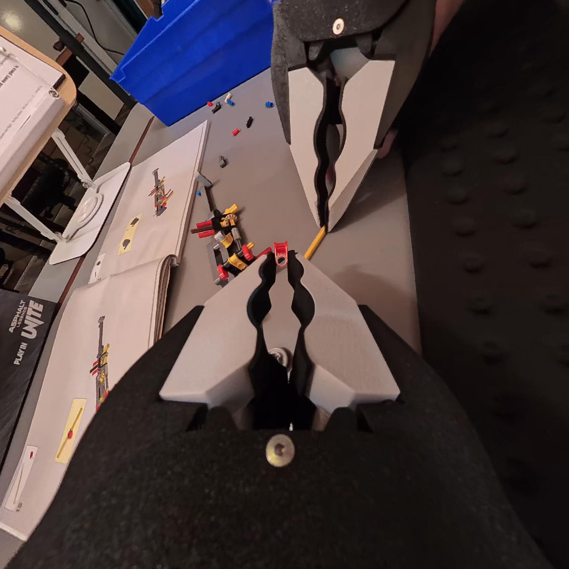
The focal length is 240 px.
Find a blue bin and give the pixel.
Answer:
(197, 58)

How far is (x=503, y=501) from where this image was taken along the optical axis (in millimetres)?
46

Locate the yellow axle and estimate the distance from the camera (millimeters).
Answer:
(314, 244), 191 millimeters

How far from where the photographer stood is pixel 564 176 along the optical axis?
11.7 centimetres

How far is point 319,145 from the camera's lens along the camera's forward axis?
16.7cm

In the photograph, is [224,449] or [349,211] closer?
[224,449]

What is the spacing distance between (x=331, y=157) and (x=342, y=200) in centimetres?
5.3

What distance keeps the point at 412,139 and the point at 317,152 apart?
0.239ft

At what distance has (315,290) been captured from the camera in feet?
0.342

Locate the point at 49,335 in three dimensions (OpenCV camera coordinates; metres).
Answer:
(-0.353, 0.077, 0.357)

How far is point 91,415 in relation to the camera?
239 millimetres

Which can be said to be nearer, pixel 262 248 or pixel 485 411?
pixel 485 411

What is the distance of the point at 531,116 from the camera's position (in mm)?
136

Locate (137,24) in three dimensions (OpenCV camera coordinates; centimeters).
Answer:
(-253.1, -446.5, 409.8)

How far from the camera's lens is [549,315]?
3.94 inches

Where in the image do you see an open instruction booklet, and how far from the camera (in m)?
(148, 234), 0.330 m

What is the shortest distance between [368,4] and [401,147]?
0.093 m

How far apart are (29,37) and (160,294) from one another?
17.045ft

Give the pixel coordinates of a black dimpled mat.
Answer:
(492, 246)

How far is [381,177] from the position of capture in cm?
19.2

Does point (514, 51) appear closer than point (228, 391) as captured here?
No
